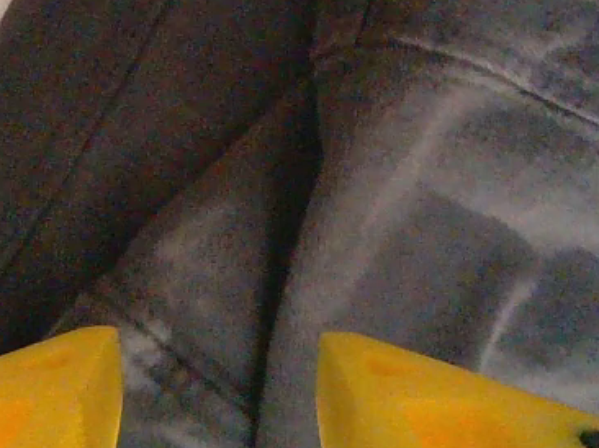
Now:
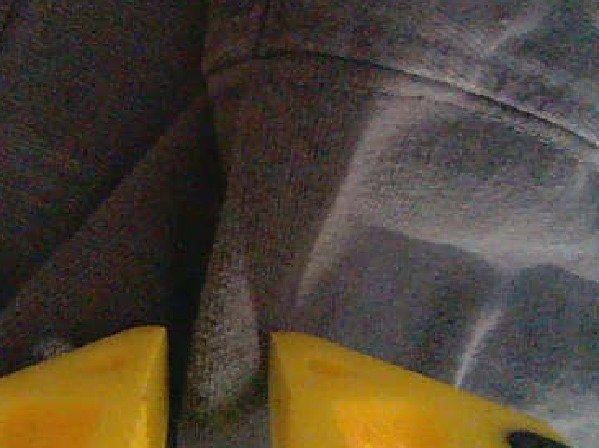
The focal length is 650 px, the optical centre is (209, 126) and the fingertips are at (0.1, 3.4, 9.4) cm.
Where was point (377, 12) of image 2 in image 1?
[454, 16]
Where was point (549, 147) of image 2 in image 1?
[583, 140]
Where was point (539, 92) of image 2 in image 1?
[577, 94]
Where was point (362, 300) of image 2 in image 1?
[423, 254]
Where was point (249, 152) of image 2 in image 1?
[343, 120]
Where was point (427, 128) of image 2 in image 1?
[486, 114]
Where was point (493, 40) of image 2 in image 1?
[543, 47]
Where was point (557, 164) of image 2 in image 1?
[589, 154]
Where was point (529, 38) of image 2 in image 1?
[571, 49]
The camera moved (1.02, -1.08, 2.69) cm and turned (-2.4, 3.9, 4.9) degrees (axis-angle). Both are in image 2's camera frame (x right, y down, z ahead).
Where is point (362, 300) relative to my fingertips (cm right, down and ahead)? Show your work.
Match in image 1: (423, 254)
Lens distortion: small
With the camera's turn undone = (423, 254) rotated by (2.4, -3.9, -4.9) degrees = (382, 207)
Parallax in y = 207 - 300 = -93 px
Pixels from centre = 207 - 126 = 81 px
Depth = (focal length · move down - pixels from centre · move ahead) / parallax = (650 · (-1.08) - 81 · 2.69) / (-93) = (-702 - 217.89) / (-93) = -919.89 / (-93) = 9.9 cm
Right of the camera = (x - centre x) · depth / focal length = (362 - 209) · 9.9 / 650 = 2.3 cm
Down from the camera = (y - centre y) · depth / focal length = (300 - 126) · 9.9 / 650 = 2.7 cm
Offset = (right, down, depth) - fingertips = (2.3, 2.7, 9.9) - (0.1, 3.4, 9.4) = (2.2, -0.7, 0.5) cm
Between the fingers? maybe
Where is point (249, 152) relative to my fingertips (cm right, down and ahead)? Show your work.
Match in image 1: (343, 120)
Lens distortion: small
With the camera's turn undone = (343, 120) rotated by (2.4, -3.9, -4.9) degrees = (296, 84)
Parallax in y = 84 - 152 = -68 px
Pixels from centre = 84 - 126 = -42 px
Depth = (focal length · move down - pixels from centre · move ahead) / parallax = (650 · (-1.08) - (-42) · 2.69) / (-68) = (-702 - (-112.98)) / (-68) = -589.02 / (-68) = 8.7 cm
Right of the camera = (x - centre x) · depth / focal length = (249 - 209) · 8.7 / 650 = 0.5 cm
Down from the camera = (y - centre y) · depth / focal length = (152 - 126) · 8.7 / 650 = 0.3 cm
Offset = (right, down, depth) - fingertips = (0.5, 0.3, 8.7) - (0.1, 3.4, 9.4) = (0.4, -3.1, -0.7) cm
Between the fingers? no
